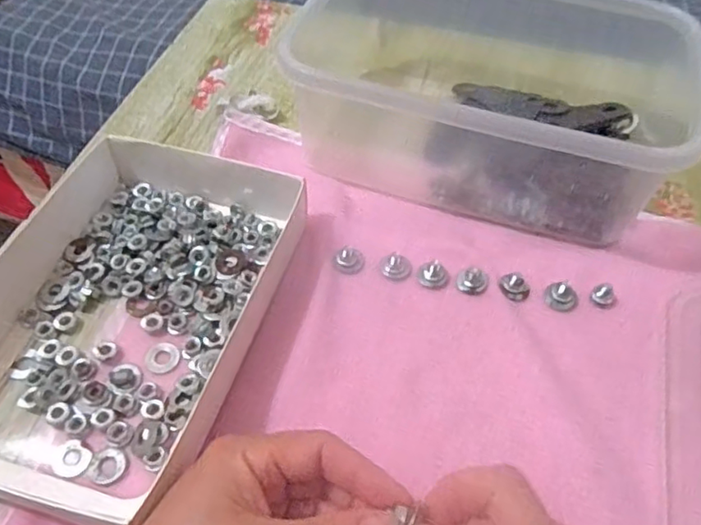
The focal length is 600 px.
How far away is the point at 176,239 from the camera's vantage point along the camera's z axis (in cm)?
36.6

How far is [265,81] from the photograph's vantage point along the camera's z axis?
0.482 meters

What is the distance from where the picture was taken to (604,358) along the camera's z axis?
0.319 metres

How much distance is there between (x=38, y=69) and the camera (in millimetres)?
647

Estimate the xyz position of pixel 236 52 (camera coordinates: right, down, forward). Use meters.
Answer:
(-0.096, -0.177, 0.507)

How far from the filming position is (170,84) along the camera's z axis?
479 mm

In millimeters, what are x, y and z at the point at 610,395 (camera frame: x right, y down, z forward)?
(132, 68, 306)

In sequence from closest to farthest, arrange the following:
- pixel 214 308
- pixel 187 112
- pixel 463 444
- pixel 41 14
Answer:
1. pixel 463 444
2. pixel 214 308
3. pixel 187 112
4. pixel 41 14

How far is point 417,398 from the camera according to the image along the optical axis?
31.0cm

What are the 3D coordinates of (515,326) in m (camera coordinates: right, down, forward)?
(0.091, 0.036, 0.332)

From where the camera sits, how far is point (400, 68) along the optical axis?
494 millimetres

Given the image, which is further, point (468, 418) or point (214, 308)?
point (214, 308)

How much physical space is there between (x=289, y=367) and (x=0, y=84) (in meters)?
0.539

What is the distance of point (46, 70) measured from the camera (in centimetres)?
64.4

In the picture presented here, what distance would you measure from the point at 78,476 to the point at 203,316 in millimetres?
99

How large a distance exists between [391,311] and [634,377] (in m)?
0.131

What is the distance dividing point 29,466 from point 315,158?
24.9 cm

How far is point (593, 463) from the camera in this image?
0.285m

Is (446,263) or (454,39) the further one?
(454,39)

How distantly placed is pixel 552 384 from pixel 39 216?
0.302 m

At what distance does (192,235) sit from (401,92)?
0.671 feet

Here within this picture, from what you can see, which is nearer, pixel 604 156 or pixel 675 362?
pixel 675 362

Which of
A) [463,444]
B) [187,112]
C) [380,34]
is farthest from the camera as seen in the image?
[380,34]
